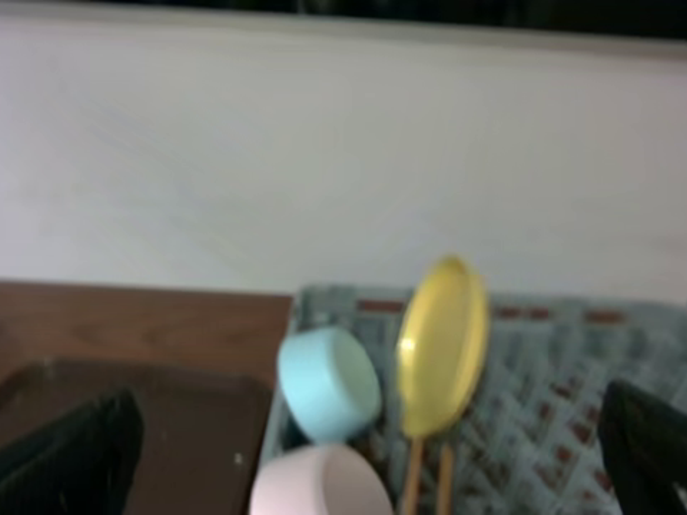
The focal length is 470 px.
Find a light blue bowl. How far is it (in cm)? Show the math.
Position in the image: (328, 378)
Endpoints: (309, 332), (350, 435)
Size in the image = √((350 − 309)² + (435 − 332)²) = 111 px
Real size ≈ 10.0 cm
Depth = focal length × real size ÷ size in the image = 470 × 10.0 ÷ 111 = 42.3 cm
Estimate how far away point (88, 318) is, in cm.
63.2
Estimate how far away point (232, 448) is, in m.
0.471
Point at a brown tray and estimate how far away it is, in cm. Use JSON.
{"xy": [203, 408], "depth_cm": 51.2}
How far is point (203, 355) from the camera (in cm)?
58.7
